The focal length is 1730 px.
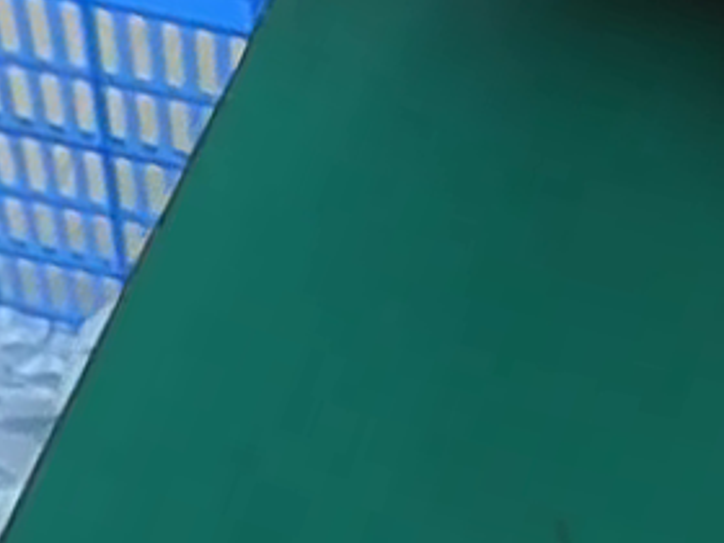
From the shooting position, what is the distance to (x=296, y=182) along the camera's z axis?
442 mm

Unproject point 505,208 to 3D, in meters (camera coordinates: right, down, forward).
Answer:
(0.035, -0.016, 0.424)

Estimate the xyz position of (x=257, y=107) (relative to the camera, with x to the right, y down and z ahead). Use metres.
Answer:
(-0.026, -0.041, 0.441)

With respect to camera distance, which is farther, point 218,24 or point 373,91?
point 218,24

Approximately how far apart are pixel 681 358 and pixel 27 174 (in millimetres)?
703

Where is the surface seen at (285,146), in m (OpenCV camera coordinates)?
(-0.019, -0.032, 0.441)

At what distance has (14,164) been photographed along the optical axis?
105.3cm

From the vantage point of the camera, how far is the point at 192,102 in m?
0.978

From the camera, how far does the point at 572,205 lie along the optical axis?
417mm

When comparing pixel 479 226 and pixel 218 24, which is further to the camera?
pixel 218 24

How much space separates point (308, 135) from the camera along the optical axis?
43.8 centimetres

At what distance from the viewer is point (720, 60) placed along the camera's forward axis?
0.398 metres

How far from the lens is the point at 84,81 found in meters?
0.985

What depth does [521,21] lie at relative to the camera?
1.354ft

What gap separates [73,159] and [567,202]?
66.2cm

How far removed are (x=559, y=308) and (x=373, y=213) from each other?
0.173ft

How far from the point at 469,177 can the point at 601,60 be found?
0.044 m

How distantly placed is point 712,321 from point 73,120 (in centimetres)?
66.2

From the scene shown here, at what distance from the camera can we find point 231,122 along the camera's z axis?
44.6 centimetres
